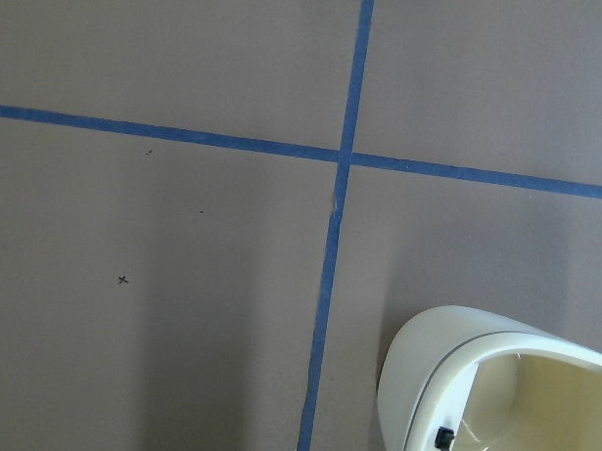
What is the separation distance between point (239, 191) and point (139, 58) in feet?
0.451

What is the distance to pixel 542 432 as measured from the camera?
335mm

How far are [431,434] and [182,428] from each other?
0.736 feet

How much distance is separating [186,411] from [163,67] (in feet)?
0.938

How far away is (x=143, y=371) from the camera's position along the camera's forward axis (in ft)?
1.236

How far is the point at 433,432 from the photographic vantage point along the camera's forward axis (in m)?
0.240

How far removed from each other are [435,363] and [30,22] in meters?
0.407

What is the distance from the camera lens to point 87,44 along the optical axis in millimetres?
374

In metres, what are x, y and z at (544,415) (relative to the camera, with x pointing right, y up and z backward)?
(0.182, -0.142, -0.337)

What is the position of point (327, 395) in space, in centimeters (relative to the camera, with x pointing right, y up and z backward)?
(2.2, -14.1, -37.6)

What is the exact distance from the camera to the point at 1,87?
37.5 centimetres

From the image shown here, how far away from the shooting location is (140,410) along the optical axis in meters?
0.377

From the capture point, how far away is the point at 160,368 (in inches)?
14.83

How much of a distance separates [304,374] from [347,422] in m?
0.053

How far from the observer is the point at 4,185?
37.6 cm

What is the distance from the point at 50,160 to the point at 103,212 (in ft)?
0.202

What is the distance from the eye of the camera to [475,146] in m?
0.372

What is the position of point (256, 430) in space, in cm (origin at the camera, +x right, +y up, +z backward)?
(-3.7, -17.1, -37.7)
